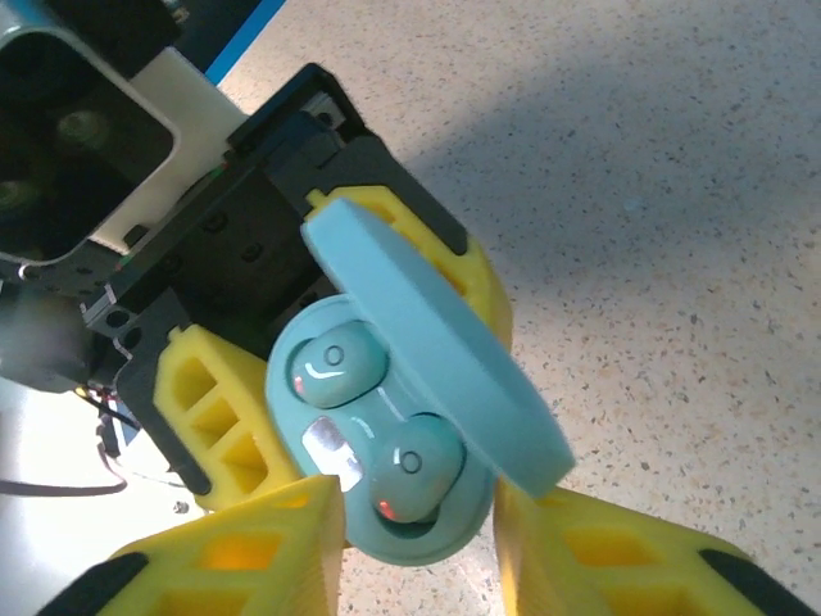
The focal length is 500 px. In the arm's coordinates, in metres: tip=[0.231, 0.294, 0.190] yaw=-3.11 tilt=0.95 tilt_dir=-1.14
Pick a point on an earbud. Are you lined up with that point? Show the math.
Earbud: at (343, 362)
Spot straight below the gripper: (419, 499)
Offset right in the picture ≈ -0.011 m
Offset up in the picture ≈ 0.025 m
Picture right, in the arm's axes = (cos(yaw), sin(yaw)) = (cos(-3.11), sin(-3.11)) = (-1.000, -0.032)
Picture up, in the arm's axes = (-sin(yaw), cos(yaw)) = (0.032, -1.000)
Move = offset right × picture right + offset up × picture up = -0.011 × (-1.000, -0.032) + 0.025 × (0.032, -1.000) = (0.012, -0.025) m
New position = tip + move = (0.231, 0.294) + (0.012, -0.025) = (0.243, 0.269) m
Distance to move = √(0.012² + (-0.025)²) = 0.028 m
Lined up (within 0.02 m)? 0.028 ≥ 0.02, so no
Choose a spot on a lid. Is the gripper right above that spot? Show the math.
Lid: at (454, 359)
Spot straight below the gripper: (419, 499)
Offset right in the picture ≈ 0.019 m
Offset up in the picture ≈ 0.018 m
Picture right, in the arm's axes = (cos(yaw), sin(yaw)) = (cos(-3.11), sin(-3.11)) = (-1.000, -0.032)
Picture up, in the arm's axes = (-sin(yaw), cos(yaw)) = (0.032, -1.000)
Move = offset right × picture right + offset up × picture up = 0.019 × (-1.000, -0.032) + 0.018 × (0.032, -1.000) = (-0.018, -0.019) m
New position = tip + move = (0.231, 0.294) + (-0.018, -0.019) = (0.213, 0.275) m
Distance to move = √((-0.018)² + (-0.019)²) = 0.026 m
Lined up (within 0.02 m)? 0.026 ≥ 0.02, so no
